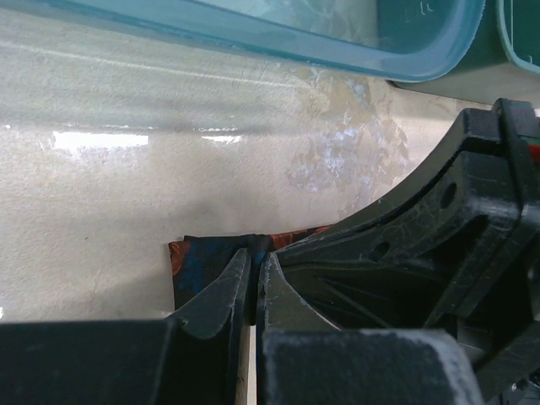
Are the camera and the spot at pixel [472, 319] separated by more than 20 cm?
nope
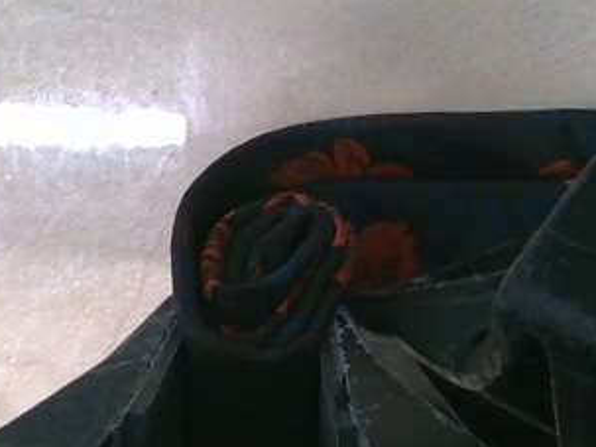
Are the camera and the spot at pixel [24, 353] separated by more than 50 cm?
nope
